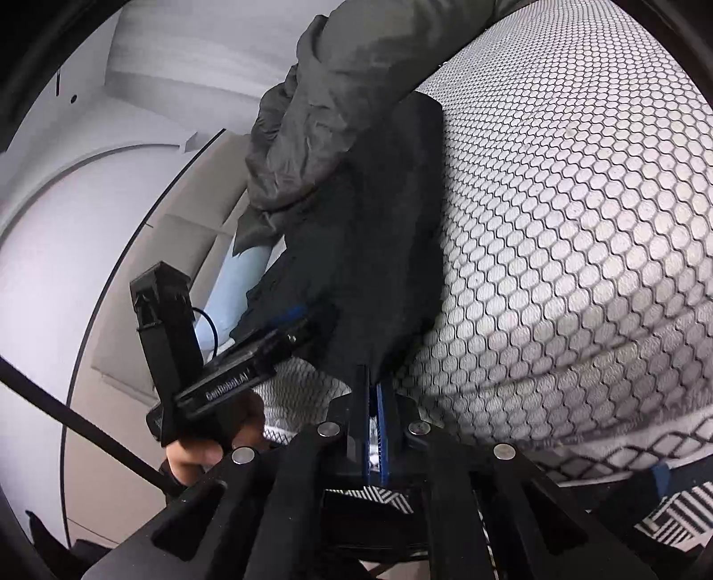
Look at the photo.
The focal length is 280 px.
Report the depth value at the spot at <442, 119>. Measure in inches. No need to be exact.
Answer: 9
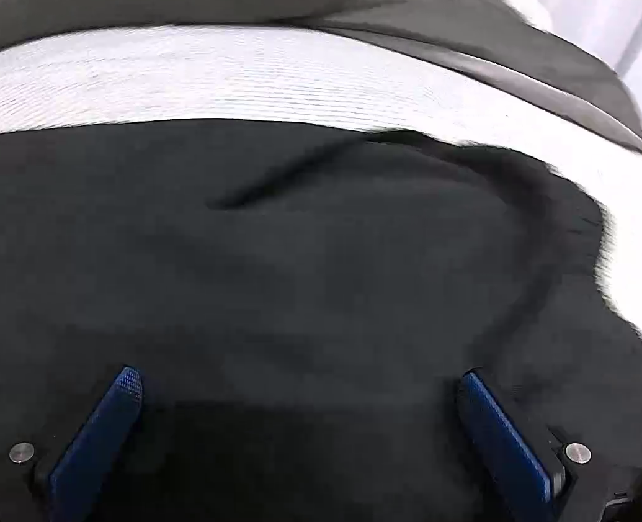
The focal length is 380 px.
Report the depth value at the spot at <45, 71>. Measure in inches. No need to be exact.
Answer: 8
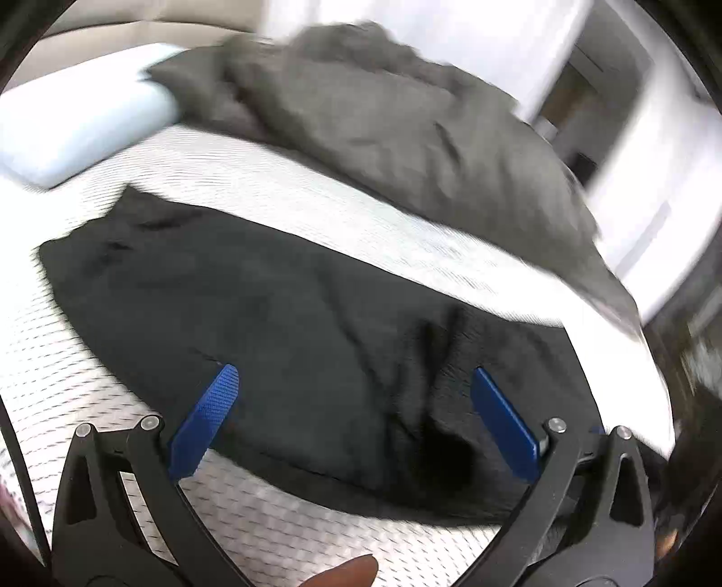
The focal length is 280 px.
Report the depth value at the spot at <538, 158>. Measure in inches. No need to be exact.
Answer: 19
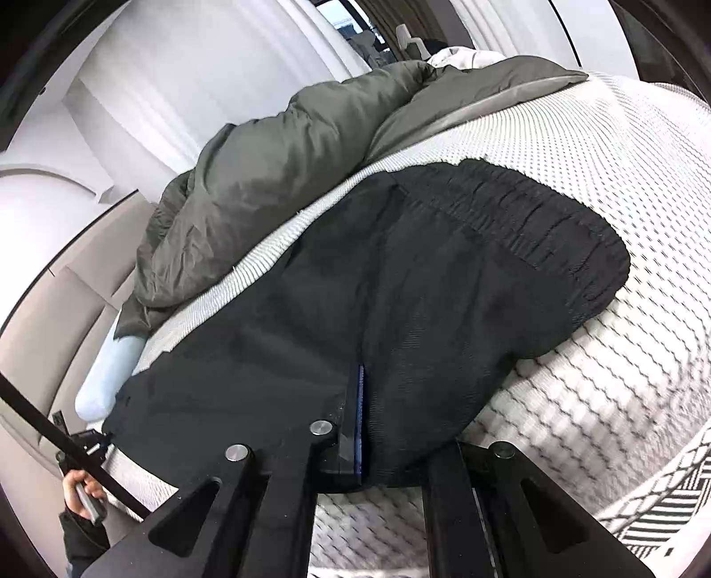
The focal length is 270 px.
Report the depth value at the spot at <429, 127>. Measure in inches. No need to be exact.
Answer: 18
